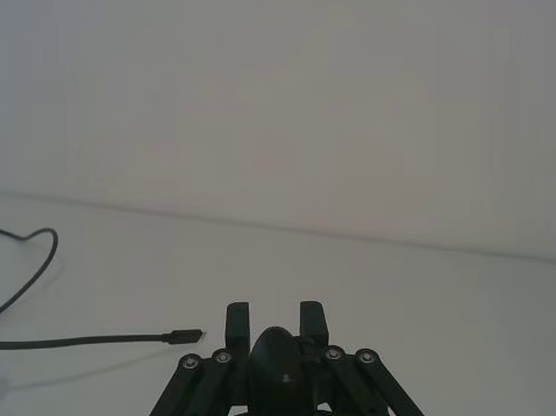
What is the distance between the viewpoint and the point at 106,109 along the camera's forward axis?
64.3cm

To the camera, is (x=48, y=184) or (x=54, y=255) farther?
(x=48, y=184)

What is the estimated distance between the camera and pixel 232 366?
141 mm

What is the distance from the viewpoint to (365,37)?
534mm

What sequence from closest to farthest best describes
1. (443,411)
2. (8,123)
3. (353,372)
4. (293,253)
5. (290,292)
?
1. (353,372)
2. (443,411)
3. (290,292)
4. (293,253)
5. (8,123)

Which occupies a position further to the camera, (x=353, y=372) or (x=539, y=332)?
(x=539, y=332)

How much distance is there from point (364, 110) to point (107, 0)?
1.151 feet

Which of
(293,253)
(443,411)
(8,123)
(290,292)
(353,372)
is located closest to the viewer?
(353,372)

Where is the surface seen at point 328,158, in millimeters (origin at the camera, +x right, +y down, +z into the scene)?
(66, -64, 611)

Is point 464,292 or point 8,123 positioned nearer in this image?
point 464,292

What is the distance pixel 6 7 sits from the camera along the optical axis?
0.61m

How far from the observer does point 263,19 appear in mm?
549

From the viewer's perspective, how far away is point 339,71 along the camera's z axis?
0.56 metres

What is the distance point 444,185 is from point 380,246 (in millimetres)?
113

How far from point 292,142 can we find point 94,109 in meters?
0.29

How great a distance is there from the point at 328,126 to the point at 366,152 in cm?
6.0

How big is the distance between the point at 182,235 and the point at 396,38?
14.11 inches

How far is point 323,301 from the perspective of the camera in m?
0.51

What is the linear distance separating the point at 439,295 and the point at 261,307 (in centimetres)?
20.7

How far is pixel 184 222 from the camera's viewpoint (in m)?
0.65

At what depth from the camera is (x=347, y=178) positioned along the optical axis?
617 millimetres

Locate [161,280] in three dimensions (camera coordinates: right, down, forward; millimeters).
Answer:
(-137, 85, 525)

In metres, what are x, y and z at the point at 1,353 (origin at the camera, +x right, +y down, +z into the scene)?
(-0.262, 0.138, 0.412)
